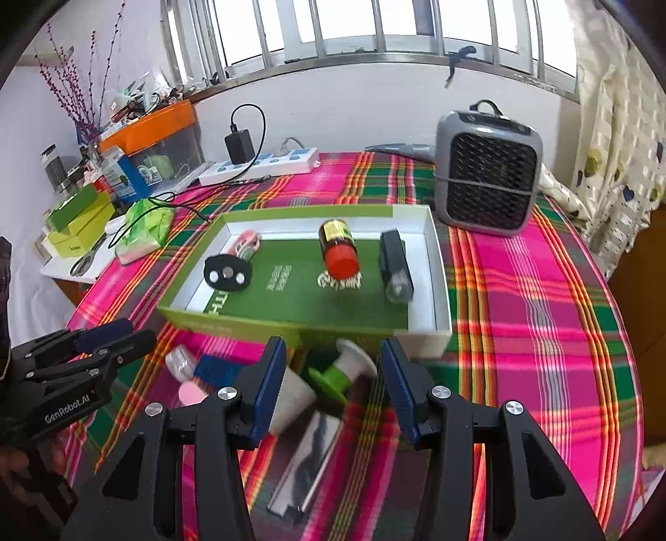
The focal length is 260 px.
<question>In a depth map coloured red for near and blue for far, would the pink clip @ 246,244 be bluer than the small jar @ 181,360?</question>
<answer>yes</answer>
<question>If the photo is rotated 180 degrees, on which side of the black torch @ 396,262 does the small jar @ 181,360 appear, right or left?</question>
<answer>right</answer>
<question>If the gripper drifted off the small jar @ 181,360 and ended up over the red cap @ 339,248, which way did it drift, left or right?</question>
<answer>right</answer>
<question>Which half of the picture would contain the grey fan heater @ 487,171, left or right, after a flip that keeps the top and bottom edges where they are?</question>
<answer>left</answer>
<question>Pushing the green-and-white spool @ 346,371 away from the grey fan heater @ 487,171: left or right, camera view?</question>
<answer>left</answer>
